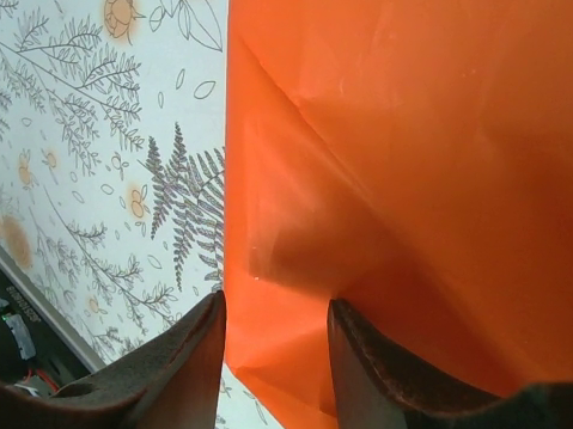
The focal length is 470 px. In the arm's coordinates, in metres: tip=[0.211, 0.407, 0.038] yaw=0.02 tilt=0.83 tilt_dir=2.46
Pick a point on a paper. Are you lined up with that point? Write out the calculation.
Paper: pixel (434, 141)
Where the gripper would land if lowered straight down: (305, 290)
Error right in the picture ≈ 0.038 m
Error up in the picture ≈ 0.054 m
Picture right, in the arm's axes = (cos(yaw), sin(yaw)) = (cos(0.02), sin(0.02)) = (1.000, 0.020)
Picture up, in the arm's axes = (-sin(yaw), cos(yaw)) = (-0.020, 1.000)
Move = error right × picture right + error up × picture up = 0.038 × (1.000, 0.020) + 0.054 × (-0.020, 1.000) = (0.037, 0.055) m
Target = tip + move = (0.211, 0.407) + (0.037, 0.055) = (0.248, 0.462) m
Distance to move = √(0.037² + 0.055²) = 0.066 m
Lined up (within 0.02 m)? 0.066 ≥ 0.02, so no
